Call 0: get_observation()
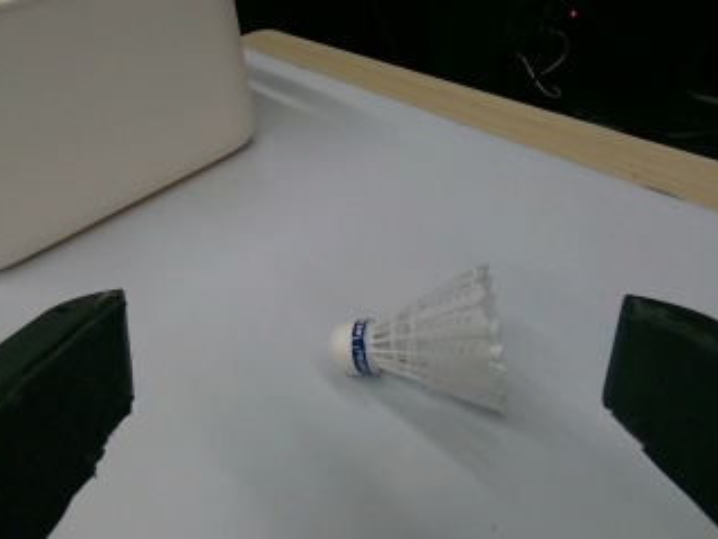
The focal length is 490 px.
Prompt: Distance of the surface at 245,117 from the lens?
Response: 15 inches.

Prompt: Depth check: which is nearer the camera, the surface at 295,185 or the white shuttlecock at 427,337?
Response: The white shuttlecock at 427,337.

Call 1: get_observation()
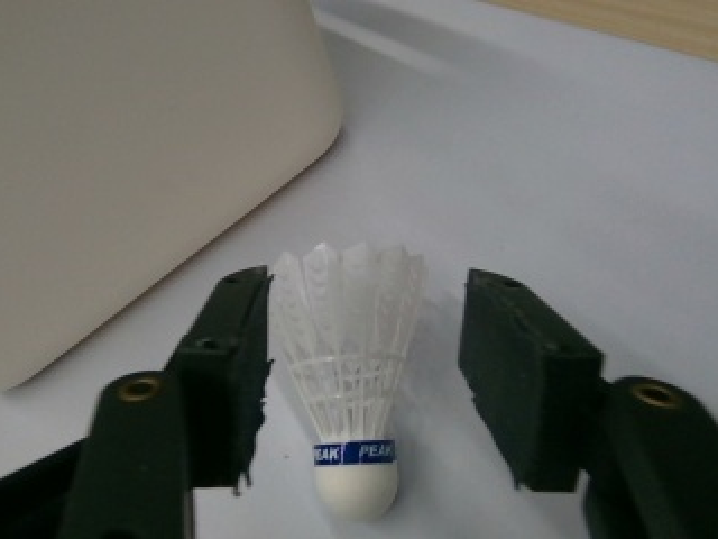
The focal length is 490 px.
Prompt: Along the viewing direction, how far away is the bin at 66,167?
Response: 7 inches.

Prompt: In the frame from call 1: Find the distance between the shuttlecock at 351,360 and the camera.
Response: 6 inches.

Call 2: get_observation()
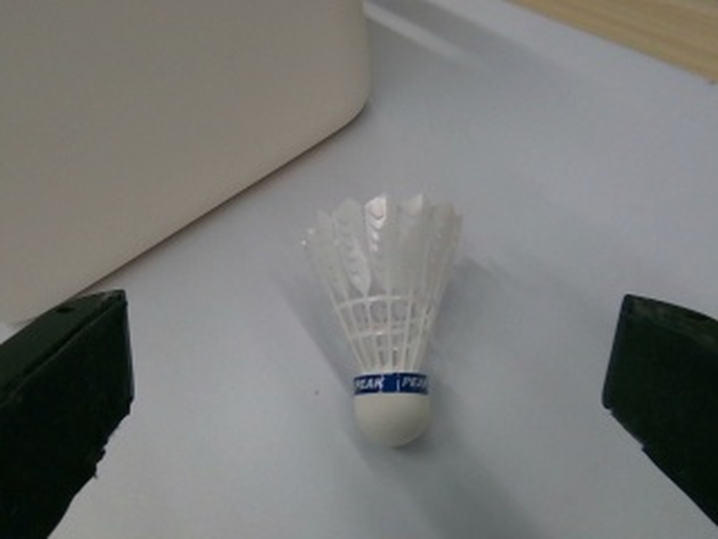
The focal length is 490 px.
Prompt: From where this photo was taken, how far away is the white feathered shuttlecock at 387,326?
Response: 7 inches.

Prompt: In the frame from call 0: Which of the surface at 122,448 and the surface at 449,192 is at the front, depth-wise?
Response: The surface at 122,448.

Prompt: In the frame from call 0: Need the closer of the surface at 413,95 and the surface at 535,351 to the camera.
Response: The surface at 535,351.

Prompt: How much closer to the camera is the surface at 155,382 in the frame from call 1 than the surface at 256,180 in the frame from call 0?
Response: 12 inches.

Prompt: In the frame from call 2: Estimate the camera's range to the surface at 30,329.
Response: 3 inches.

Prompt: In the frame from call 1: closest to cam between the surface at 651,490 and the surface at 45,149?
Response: The surface at 651,490.

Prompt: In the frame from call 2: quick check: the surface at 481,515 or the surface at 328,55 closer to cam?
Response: The surface at 481,515.

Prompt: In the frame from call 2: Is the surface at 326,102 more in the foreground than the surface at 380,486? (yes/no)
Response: No.

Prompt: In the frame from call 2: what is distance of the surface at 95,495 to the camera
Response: 7 inches.

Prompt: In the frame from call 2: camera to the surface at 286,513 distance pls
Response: 7 inches.

